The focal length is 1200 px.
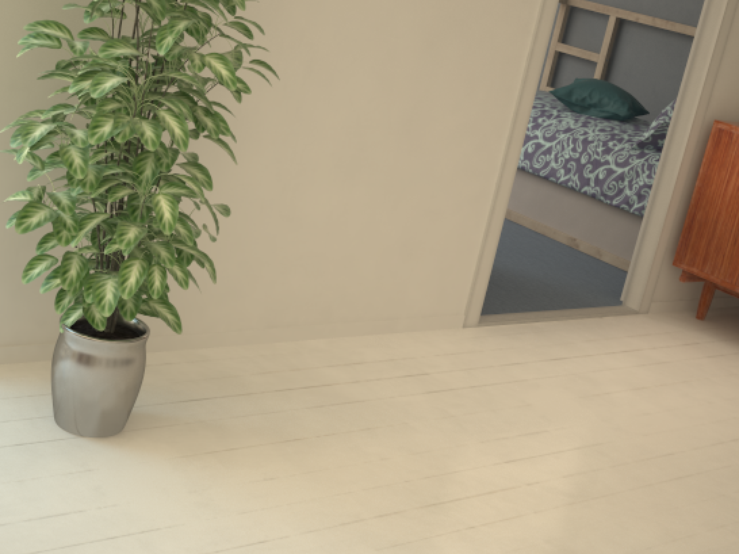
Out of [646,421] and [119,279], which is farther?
[646,421]

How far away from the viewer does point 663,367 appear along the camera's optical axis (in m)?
3.74

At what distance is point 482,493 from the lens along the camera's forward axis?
8.53 ft

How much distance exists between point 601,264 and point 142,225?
288 cm

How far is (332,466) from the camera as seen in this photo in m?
2.57

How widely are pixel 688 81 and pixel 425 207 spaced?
48.9 inches

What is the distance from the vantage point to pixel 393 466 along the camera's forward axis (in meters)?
2.63

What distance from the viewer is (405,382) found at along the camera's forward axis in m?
3.14

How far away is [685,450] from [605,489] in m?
0.44

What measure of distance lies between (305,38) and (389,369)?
899 mm

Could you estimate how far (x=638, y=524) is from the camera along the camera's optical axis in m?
2.61

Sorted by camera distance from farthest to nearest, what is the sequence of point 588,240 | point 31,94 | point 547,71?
1. point 547,71
2. point 588,240
3. point 31,94

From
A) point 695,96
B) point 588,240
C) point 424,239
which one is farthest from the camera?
point 588,240

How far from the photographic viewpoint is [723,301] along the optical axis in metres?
4.63

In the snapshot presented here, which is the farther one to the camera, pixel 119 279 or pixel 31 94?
pixel 31 94

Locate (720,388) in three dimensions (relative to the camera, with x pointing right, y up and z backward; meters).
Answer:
(1.07, -0.34, -3.66)

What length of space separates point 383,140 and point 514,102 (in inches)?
19.6

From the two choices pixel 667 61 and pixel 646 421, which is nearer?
pixel 646 421

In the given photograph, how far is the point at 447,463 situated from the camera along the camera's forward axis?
2.71 meters

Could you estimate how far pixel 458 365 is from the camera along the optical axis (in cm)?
336

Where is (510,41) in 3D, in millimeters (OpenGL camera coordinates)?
(401, 668, -3396)

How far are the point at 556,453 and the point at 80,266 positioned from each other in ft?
4.13

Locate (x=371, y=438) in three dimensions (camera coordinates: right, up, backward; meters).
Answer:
(0.00, -0.37, -2.76)
